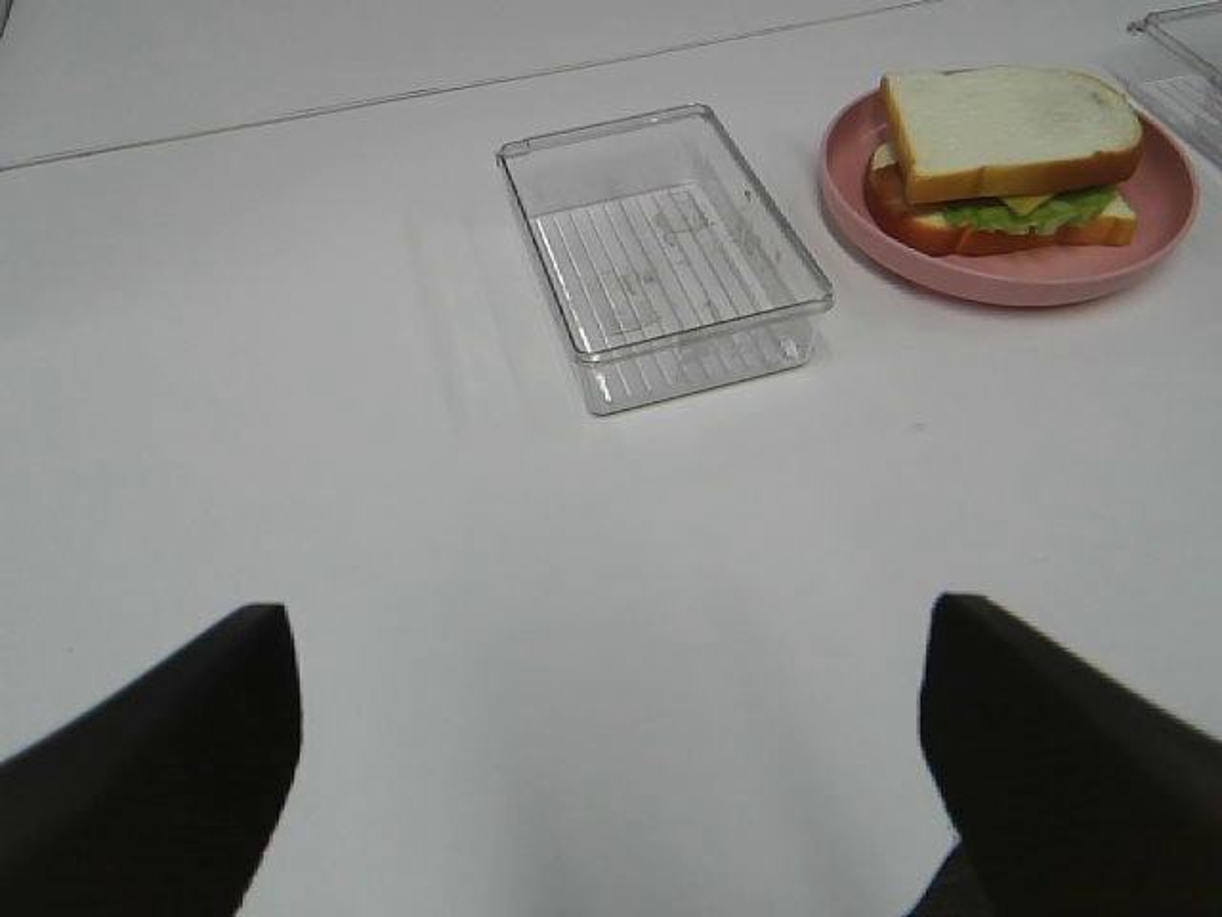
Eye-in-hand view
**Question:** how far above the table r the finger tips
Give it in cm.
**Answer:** About 24.6 cm.

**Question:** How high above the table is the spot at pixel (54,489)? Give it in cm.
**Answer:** About 0.0 cm.

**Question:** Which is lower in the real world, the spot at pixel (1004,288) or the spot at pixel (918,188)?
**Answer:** The spot at pixel (1004,288).

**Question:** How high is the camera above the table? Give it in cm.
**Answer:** About 35.7 cm.

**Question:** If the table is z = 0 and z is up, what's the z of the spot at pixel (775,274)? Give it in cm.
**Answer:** About 1.7 cm.

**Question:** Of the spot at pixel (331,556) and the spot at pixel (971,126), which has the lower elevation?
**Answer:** The spot at pixel (331,556).

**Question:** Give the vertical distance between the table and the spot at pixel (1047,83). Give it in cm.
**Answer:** About 5.9 cm.

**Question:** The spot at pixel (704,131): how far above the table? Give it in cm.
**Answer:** About 4.2 cm.

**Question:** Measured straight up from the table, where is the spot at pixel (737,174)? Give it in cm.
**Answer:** About 4.2 cm.

